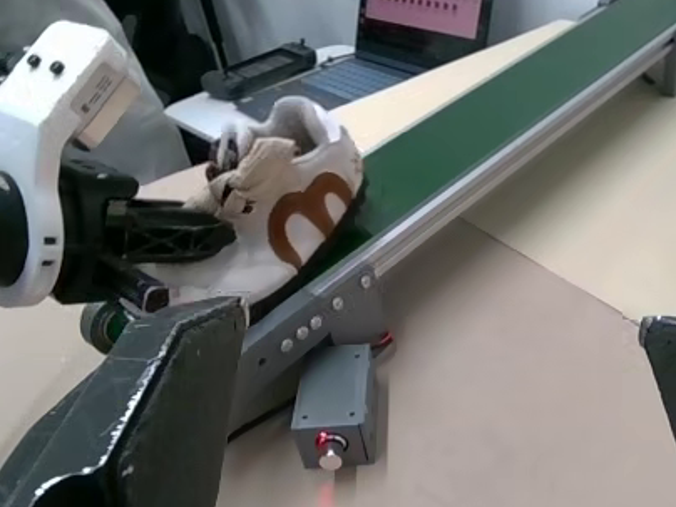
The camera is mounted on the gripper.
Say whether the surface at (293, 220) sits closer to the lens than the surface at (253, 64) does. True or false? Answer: True
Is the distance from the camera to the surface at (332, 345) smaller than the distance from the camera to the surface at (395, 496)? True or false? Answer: False
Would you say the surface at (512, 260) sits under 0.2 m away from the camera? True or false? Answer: False
